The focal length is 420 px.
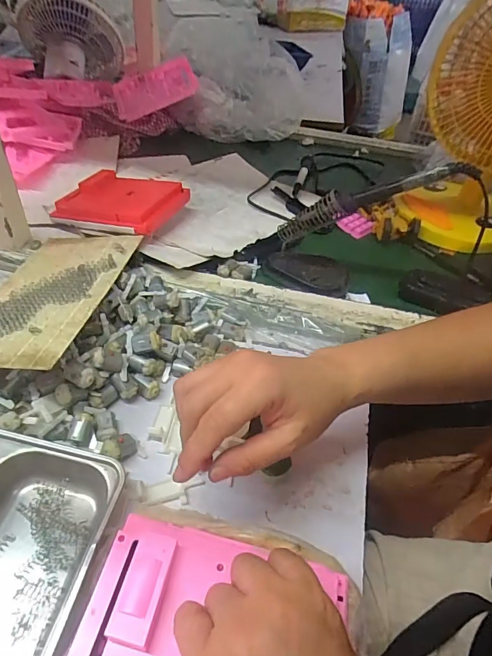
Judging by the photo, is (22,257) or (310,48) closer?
(22,257)

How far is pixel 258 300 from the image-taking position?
0.529 metres

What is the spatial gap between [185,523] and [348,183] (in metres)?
0.690

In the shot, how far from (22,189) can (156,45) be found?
0.464m

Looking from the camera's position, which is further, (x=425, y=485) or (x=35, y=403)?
(x=425, y=485)

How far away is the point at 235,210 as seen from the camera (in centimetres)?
69.4

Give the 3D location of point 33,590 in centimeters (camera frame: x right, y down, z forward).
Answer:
(-15.7, 19.5, 29.1)

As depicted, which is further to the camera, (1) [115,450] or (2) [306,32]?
(2) [306,32]

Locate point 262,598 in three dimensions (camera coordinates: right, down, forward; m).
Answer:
(0.008, 0.137, 0.204)

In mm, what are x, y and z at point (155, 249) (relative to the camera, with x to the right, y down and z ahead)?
(-122, -104, 564)

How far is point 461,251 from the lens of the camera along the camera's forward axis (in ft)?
2.189

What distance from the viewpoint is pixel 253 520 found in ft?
1.136

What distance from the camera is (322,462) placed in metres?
0.396

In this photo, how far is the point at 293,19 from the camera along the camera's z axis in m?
1.624

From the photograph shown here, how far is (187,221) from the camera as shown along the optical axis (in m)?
0.652

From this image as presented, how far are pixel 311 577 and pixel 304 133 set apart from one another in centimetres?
89.7

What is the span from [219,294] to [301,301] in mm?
103

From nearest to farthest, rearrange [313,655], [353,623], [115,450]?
[313,655] < [353,623] < [115,450]

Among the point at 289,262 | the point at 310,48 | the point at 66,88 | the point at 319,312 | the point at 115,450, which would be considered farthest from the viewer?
the point at 310,48

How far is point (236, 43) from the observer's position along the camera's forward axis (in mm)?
984

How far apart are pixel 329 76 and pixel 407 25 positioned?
2.503ft

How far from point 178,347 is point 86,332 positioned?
0.325 feet

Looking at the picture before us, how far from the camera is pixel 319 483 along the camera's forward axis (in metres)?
0.377
